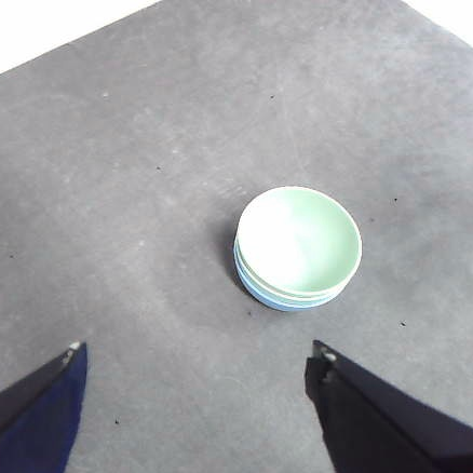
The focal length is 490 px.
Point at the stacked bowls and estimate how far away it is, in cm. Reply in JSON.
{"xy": [298, 248], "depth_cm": 63.2}
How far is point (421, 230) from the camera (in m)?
0.660
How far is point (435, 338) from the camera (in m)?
0.583
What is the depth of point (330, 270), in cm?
60.2
